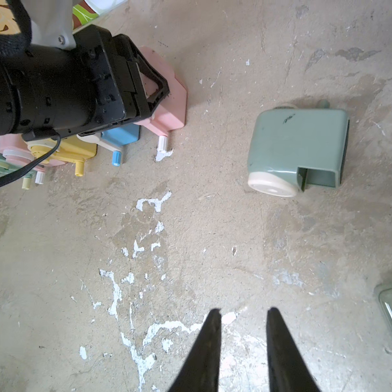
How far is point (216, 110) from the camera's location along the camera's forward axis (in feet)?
0.962

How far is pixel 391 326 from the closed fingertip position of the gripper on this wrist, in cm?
13.3

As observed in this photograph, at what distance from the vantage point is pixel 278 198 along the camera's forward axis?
223 millimetres

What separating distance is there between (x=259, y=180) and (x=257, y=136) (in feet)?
0.124

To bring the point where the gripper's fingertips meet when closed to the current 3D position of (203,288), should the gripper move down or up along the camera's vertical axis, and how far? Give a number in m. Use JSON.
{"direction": "down", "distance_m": 0.047}

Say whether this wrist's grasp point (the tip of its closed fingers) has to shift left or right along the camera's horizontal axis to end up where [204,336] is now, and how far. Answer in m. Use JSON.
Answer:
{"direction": "left", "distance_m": 0.017}

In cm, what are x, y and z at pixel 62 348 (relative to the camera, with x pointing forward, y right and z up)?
(36.1, -18.4, -20.3)

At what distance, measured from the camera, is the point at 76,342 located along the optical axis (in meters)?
0.347

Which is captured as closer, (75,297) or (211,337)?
(211,337)

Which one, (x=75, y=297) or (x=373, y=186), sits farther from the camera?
(x=75, y=297)

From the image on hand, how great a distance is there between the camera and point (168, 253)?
28.9cm

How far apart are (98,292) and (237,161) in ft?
0.852

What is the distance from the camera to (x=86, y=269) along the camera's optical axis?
368 mm

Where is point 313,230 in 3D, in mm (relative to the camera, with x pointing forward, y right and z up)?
(197, 115, -31)

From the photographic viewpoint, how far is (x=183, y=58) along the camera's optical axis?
13.72 inches

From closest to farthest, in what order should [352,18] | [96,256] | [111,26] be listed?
1. [352,18]
2. [96,256]
3. [111,26]

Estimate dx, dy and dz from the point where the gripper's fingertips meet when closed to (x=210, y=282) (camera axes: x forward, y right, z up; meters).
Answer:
(0.156, -0.002, -0.040)

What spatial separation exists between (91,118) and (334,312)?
0.266 meters

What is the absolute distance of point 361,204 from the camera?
178 millimetres

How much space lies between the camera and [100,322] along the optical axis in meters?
0.329

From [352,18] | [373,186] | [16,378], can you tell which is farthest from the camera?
[16,378]

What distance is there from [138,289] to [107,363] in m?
0.094

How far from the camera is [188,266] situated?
269mm

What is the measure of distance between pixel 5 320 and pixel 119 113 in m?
0.447

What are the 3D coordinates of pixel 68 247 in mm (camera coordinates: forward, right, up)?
(401, -196, -77)

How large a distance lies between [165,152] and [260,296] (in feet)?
0.707

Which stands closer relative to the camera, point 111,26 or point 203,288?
point 203,288
